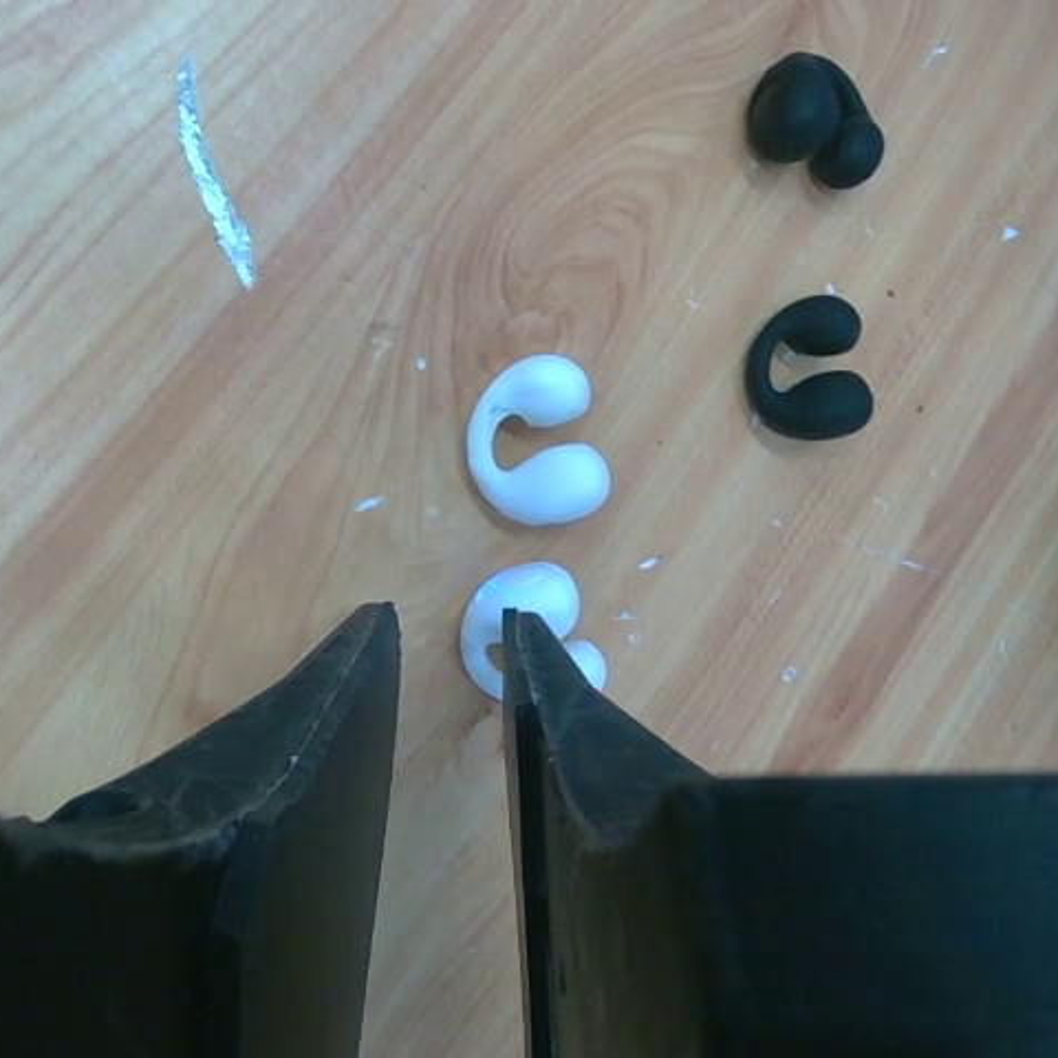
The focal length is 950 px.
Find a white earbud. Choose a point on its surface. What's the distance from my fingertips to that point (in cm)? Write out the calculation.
Where the fingertips would meet: at (448, 638), depth ≈ 14.9 cm
White earbud: at (545, 494), depth ≈ 15.7 cm
Forward = object depth − fingertip depth = 15.7 − 14.9 = 0.8 cm
Right of the fingertips ≈ 1.6 cm
Down from the fingertips ≈ -2.3 cm
Total distance = √(forward² + right² + down²) = √(0.8² + 1.6² + (-2.3)²) = 2.9 cm
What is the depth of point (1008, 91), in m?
0.194
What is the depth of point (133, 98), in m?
0.140
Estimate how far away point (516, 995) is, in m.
0.177
